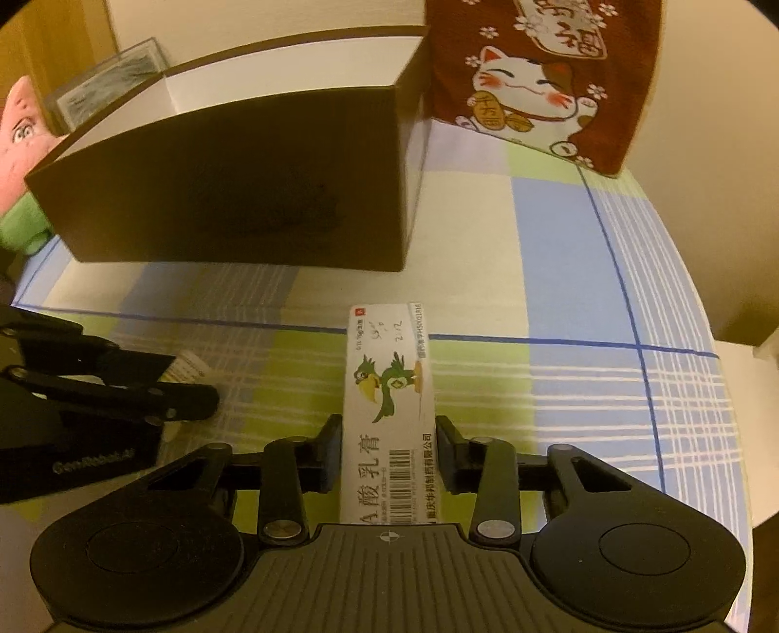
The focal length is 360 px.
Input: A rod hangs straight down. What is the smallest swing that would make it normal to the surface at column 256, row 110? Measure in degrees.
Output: 90 deg
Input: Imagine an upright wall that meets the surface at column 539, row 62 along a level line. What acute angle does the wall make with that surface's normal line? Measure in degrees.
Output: 86 deg
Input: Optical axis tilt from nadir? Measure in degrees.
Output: 37 deg
